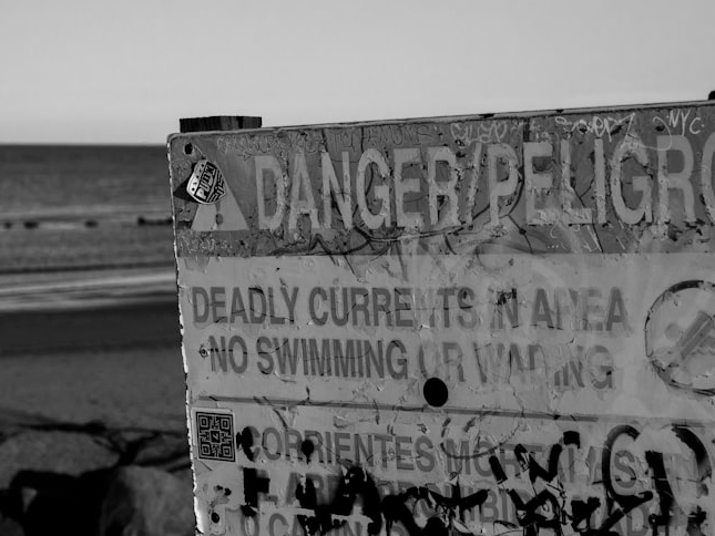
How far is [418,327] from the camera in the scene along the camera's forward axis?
7.71ft

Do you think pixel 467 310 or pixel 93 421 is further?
pixel 93 421

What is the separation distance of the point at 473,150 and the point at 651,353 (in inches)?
20.9

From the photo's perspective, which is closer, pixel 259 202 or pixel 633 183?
pixel 633 183

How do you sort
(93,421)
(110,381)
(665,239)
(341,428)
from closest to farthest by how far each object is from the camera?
1. (665,239)
2. (341,428)
3. (93,421)
4. (110,381)

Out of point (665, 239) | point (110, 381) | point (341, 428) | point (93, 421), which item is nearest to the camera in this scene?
point (665, 239)

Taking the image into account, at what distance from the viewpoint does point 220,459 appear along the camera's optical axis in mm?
2642

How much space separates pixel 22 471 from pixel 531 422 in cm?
456

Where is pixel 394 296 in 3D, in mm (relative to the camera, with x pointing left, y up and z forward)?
(-75, -58, 2379)

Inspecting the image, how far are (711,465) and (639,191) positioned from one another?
514 mm

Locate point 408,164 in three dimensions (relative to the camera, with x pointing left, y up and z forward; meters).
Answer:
(-0.10, 0.21, 2.36)

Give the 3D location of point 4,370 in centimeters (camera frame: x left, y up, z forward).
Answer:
(349, -102, 1172)

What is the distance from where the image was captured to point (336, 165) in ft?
8.05

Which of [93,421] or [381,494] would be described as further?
[93,421]

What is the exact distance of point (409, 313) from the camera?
7.74 ft

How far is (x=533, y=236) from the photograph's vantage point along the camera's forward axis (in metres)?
2.20

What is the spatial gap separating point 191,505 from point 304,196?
3.11 metres

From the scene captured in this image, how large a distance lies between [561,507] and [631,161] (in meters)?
0.67

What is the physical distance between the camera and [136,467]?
5.41m

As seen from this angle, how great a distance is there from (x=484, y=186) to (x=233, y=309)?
2.24ft

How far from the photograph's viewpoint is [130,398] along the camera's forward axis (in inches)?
379

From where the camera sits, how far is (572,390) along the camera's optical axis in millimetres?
2170

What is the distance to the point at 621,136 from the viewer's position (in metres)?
2.11
